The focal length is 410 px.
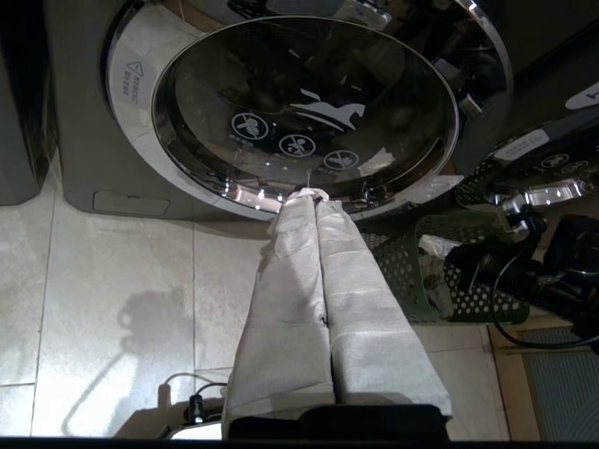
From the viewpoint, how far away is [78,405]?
860mm

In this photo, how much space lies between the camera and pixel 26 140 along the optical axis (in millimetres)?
726

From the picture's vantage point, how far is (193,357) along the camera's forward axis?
39.35 inches

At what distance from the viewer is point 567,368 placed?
1.255m

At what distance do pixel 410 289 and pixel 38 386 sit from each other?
0.883 metres

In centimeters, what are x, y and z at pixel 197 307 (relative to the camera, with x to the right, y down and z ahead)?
(-27.1, 21.9, 104.5)

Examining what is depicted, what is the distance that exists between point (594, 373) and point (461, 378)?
0.359m

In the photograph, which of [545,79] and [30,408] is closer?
[545,79]

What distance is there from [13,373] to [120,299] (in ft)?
0.856

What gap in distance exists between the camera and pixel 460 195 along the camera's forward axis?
1.057m

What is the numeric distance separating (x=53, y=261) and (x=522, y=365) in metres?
1.436

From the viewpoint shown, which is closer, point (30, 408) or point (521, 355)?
point (30, 408)

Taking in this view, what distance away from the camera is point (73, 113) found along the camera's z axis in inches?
24.40

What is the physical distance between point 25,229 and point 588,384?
5.141 ft

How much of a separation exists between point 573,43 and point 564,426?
114.9 cm

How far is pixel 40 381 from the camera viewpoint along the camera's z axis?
0.843 metres

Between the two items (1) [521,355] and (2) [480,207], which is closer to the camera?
(2) [480,207]

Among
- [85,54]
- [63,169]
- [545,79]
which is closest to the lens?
[85,54]

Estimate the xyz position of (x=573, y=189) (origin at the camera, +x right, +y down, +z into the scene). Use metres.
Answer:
(0.685, -0.088, 1.067)

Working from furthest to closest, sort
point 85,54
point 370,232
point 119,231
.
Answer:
point 370,232, point 119,231, point 85,54

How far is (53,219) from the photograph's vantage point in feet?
3.136

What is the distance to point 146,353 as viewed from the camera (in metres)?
0.955

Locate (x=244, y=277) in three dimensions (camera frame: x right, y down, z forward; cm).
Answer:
(-15.8, 15.1, 113.1)
